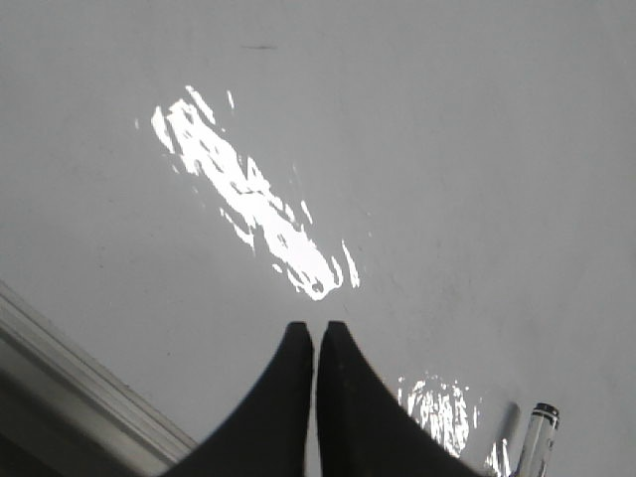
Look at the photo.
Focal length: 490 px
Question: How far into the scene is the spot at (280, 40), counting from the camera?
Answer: approx. 20.5 cm

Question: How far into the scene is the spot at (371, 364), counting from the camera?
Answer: approx. 22.9 cm

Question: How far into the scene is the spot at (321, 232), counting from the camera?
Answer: approx. 21.4 cm

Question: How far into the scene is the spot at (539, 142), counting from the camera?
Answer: approx. 35.1 cm

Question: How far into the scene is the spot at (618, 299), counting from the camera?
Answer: approx. 42.6 cm

